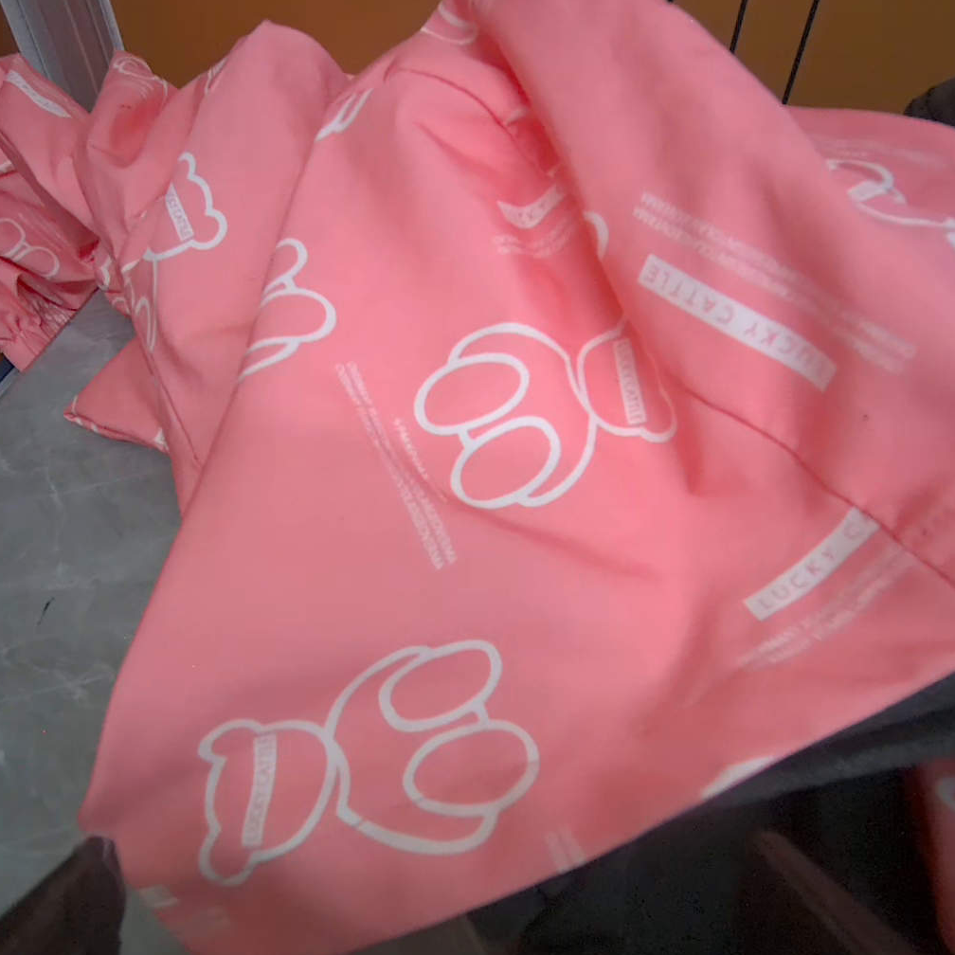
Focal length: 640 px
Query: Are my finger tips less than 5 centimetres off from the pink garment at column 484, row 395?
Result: No.
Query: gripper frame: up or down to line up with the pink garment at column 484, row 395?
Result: Up.
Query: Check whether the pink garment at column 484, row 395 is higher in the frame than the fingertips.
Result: Yes.
